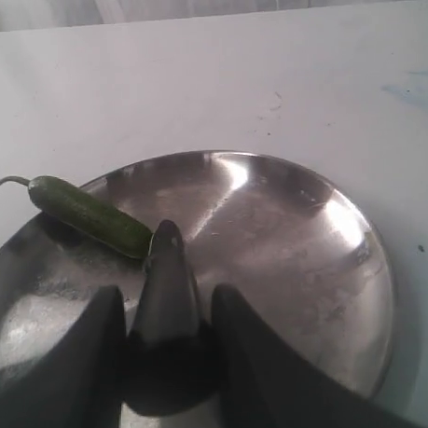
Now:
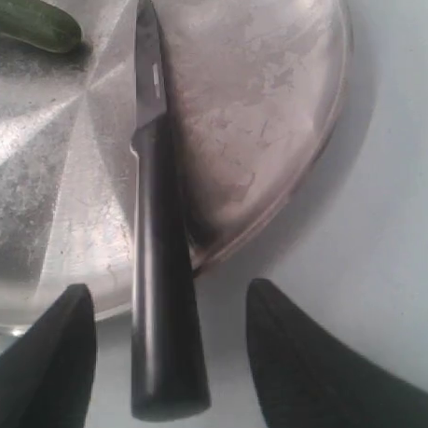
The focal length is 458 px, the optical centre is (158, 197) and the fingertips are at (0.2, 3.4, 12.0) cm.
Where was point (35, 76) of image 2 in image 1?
[113, 276]
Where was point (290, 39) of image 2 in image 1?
[340, 278]
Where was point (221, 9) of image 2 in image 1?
[279, 240]
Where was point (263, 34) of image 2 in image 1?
[316, 269]
